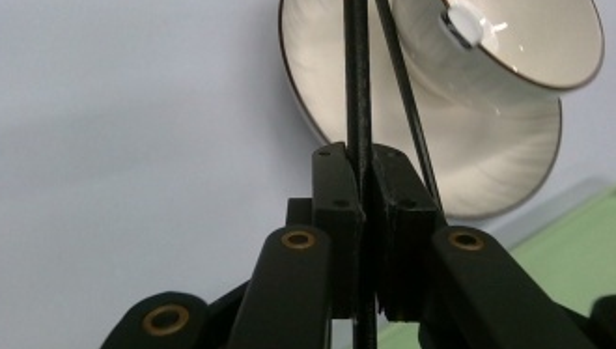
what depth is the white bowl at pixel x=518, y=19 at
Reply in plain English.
The distance from the camera to the white bowl at pixel x=518, y=19 is 0.241 meters.
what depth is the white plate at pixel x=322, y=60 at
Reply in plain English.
The distance from the camera to the white plate at pixel x=322, y=60 is 0.227 meters.
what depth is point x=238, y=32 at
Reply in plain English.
The distance from the camera to point x=238, y=32 is 0.222 meters.
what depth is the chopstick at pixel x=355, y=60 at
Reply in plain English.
The distance from the camera to the chopstick at pixel x=355, y=60 is 0.097 meters.
